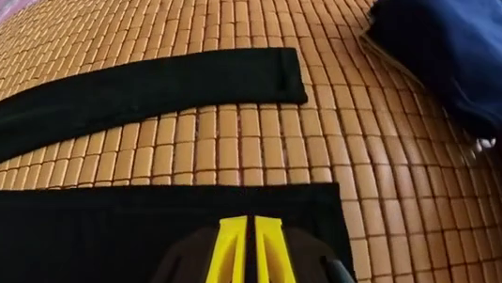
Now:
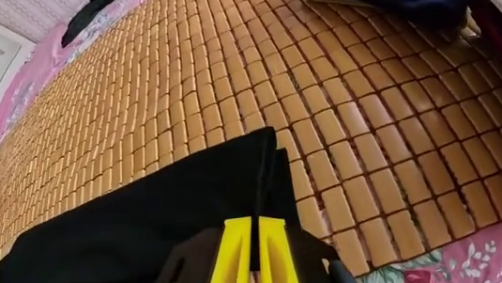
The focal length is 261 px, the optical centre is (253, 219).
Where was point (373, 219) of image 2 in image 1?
[385, 276]
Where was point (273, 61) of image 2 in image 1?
[324, 92]
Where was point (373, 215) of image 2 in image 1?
[386, 273]
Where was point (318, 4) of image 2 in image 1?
[373, 55]
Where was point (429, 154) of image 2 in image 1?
[435, 234]
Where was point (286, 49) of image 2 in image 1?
[338, 86]
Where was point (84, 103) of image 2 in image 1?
[82, 39]
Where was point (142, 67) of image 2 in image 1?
[167, 28]
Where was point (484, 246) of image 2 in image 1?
out of view
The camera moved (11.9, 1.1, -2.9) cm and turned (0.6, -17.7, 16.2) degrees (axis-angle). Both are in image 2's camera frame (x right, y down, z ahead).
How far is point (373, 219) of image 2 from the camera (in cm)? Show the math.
Match in image 1: (385, 276)
Lens distortion: too large to triangulate
Depth by eye ≈ 23.6 cm
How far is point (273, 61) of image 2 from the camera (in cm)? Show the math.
Match in image 1: (324, 92)
Lens distortion: too large to triangulate
Depth by eye ≈ 33.8 cm
